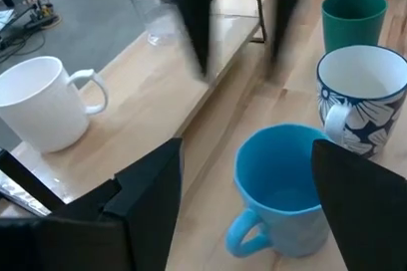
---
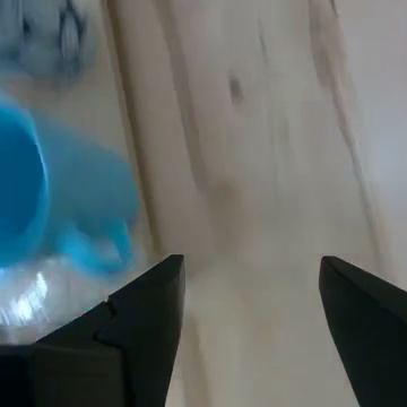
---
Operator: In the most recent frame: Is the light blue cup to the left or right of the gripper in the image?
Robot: Left
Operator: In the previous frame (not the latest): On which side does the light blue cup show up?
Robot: Right
